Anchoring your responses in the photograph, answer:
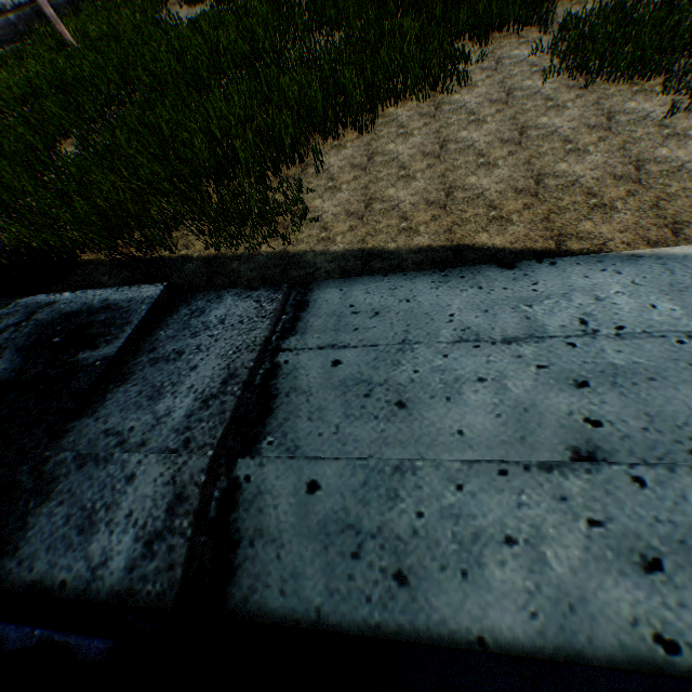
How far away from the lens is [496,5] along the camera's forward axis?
19.8 ft

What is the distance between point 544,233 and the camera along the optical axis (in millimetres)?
3629

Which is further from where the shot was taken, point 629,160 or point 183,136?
point 183,136

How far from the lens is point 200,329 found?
3652 millimetres

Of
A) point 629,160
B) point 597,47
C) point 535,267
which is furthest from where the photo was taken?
point 597,47

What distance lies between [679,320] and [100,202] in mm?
7221

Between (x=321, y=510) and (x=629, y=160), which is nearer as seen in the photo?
(x=321, y=510)

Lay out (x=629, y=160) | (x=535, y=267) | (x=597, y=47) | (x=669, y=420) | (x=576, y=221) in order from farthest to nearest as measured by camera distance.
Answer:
(x=597, y=47) → (x=629, y=160) → (x=576, y=221) → (x=535, y=267) → (x=669, y=420)

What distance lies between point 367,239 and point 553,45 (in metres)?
4.54

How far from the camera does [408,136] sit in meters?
5.03

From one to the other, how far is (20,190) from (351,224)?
601 cm

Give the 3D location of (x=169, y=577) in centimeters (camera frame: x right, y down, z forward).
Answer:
(-106, 139, 207)

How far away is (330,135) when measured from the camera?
5.42 meters

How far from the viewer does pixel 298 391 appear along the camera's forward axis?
8.90 feet

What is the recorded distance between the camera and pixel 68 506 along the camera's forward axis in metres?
2.45

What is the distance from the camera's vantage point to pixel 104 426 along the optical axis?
2.82 m

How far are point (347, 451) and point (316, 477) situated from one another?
0.83 ft

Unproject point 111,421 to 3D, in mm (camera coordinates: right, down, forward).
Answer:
(-1931, 620, 2854)

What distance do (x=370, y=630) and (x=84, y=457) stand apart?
235 cm

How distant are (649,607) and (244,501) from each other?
2.13 meters

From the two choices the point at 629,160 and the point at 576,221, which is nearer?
the point at 576,221

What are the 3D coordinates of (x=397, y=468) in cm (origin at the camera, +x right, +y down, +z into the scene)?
(31, 75, 211)

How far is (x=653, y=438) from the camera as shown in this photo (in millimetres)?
1946
